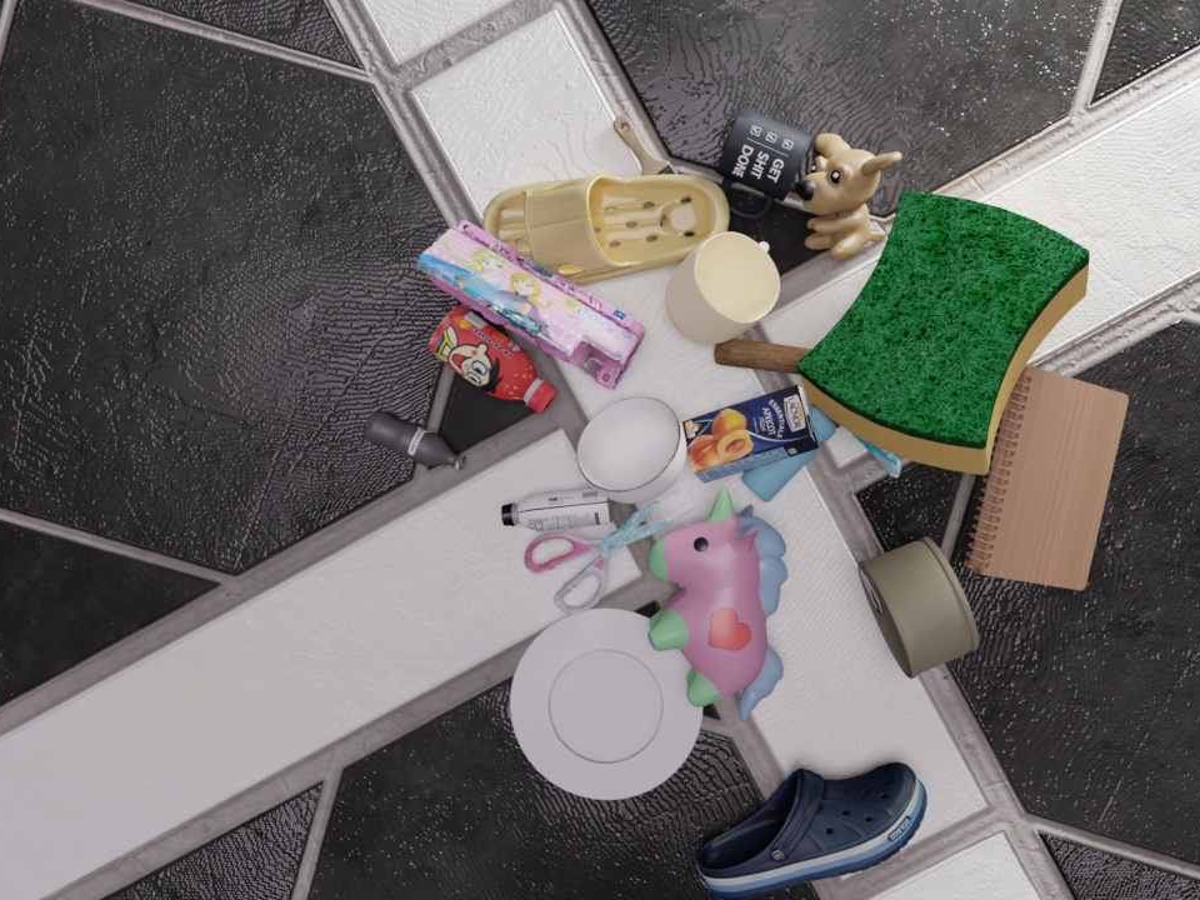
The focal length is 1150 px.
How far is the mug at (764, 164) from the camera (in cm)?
119.0
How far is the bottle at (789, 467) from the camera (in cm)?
120.6
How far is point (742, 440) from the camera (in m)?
1.163
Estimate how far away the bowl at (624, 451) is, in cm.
118.9
